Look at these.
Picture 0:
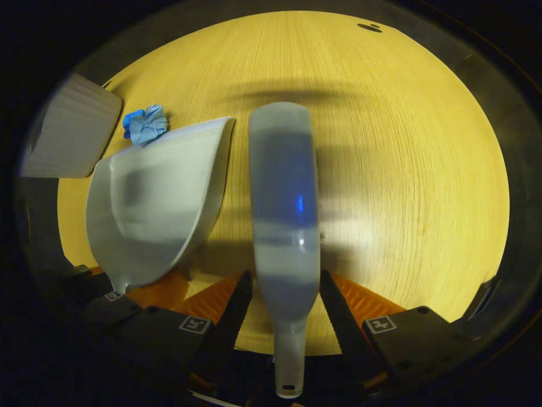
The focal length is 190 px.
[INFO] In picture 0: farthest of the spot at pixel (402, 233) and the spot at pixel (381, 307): spot at pixel (402, 233)
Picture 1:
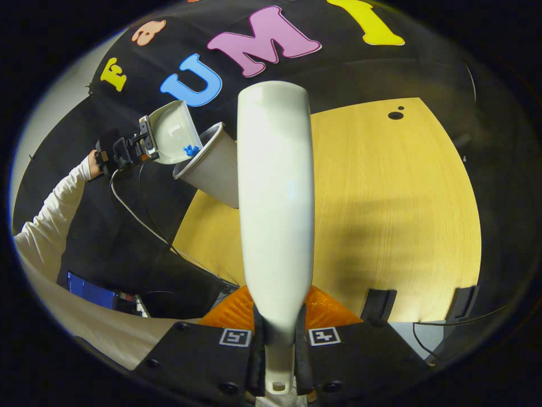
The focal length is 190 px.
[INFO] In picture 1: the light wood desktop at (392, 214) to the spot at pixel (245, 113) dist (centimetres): 37.5
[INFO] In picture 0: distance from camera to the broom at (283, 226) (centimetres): 10.3
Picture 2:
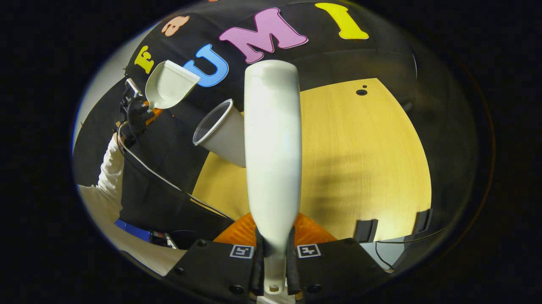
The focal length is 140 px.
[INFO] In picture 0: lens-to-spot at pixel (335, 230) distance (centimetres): 13.2
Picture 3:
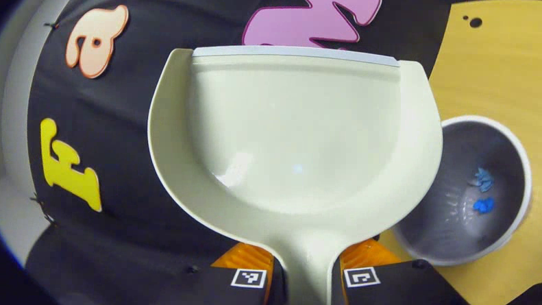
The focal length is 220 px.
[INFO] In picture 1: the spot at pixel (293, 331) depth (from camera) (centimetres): 8.3
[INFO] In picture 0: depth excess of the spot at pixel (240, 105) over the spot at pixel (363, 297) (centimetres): 5.6
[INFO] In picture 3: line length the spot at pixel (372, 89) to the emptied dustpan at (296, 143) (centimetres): 6.9
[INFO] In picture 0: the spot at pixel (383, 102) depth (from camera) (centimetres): 12.1
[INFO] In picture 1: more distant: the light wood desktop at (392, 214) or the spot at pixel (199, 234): spot at pixel (199, 234)
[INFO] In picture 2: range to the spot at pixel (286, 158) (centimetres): 8.2
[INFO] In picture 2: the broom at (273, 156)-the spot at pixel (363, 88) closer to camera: broom at (273, 156)
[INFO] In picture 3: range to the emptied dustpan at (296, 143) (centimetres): 14.0
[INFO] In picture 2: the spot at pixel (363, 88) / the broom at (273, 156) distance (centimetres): 73.6
